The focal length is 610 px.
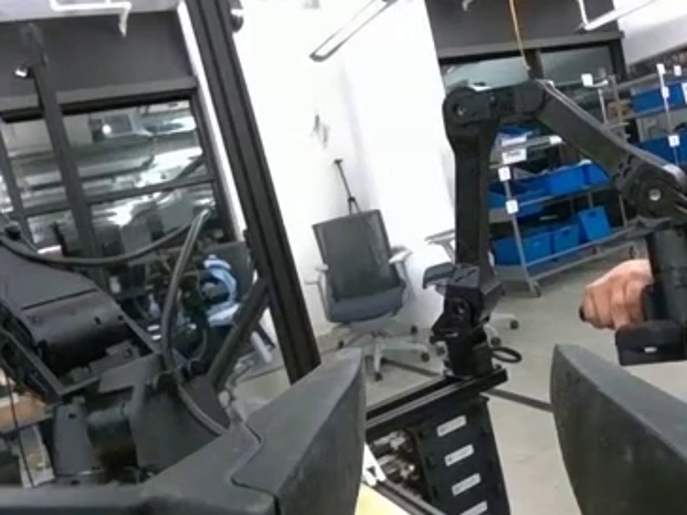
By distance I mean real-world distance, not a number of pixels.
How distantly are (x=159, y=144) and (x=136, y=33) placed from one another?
2.777 ft

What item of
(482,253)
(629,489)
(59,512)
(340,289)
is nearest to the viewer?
(59,512)

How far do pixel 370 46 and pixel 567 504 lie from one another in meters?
3.460

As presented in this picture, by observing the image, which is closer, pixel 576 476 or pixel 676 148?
pixel 576 476

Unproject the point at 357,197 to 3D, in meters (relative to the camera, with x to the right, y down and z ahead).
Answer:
(0.116, -0.449, 4.582)

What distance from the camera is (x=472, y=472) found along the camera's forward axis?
817mm

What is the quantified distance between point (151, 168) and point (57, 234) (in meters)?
0.876

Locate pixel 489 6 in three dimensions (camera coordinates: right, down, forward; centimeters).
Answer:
(129.2, -221.1, 529.5)

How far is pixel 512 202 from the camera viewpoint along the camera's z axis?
456.8 cm

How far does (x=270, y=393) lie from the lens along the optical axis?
3971mm

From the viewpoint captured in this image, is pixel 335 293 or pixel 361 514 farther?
pixel 335 293

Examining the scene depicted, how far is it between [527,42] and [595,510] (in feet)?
19.115

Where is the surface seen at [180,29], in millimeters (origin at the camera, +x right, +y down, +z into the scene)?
(-1242, -1758, 4873)

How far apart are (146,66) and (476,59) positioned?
106.23 inches

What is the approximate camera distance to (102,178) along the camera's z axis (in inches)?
184.01

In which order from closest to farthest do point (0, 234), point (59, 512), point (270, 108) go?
point (59, 512) → point (0, 234) → point (270, 108)

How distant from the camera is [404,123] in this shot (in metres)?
4.471

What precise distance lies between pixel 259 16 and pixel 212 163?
1152 mm

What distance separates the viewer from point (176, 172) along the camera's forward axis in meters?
4.798

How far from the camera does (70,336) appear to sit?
0.419 metres

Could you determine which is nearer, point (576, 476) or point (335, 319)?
point (576, 476)

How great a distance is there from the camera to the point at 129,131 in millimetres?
4738

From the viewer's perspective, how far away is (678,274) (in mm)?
547
